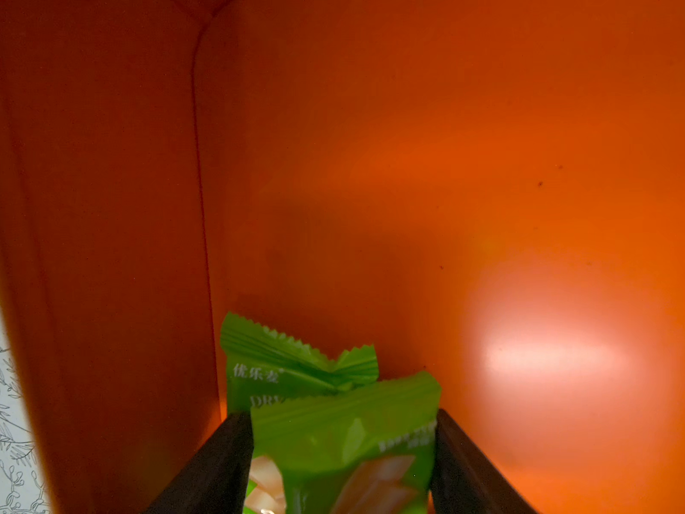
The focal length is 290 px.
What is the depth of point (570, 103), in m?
0.073
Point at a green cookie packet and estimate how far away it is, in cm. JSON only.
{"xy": [343, 450], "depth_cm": 7.3}
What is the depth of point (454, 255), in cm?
8.7
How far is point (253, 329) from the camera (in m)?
0.096
